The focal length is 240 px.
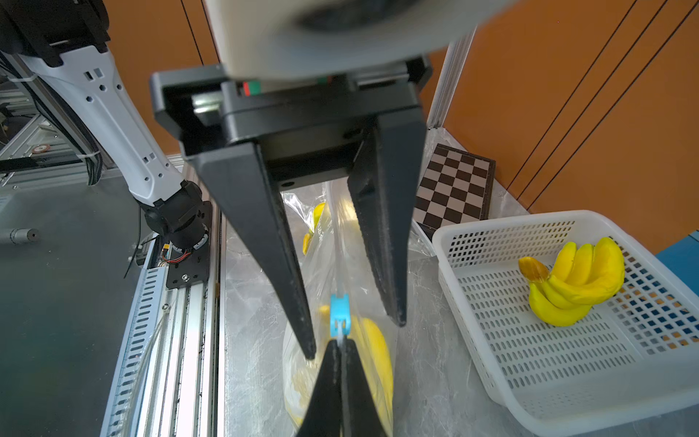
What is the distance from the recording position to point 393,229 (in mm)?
100

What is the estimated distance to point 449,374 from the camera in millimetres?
380

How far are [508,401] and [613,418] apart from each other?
11.5 centimetres

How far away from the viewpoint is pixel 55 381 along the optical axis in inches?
14.11

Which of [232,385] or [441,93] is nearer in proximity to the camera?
[232,385]

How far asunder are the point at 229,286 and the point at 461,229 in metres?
0.432

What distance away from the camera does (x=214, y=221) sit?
0.558 m

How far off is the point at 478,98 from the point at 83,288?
1015mm

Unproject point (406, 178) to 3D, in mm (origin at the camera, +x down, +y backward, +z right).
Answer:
(-13, -97, 25)

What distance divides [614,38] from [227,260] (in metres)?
0.798

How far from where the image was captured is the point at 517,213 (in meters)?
0.600

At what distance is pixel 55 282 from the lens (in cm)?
45.3

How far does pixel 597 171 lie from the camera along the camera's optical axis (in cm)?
48.2

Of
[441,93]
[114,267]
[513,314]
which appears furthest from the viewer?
[441,93]

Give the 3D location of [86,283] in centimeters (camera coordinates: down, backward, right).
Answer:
(12.2, -45.3, -47.4)

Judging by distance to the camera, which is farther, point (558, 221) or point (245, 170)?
point (558, 221)

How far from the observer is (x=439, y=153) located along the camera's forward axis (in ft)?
2.232

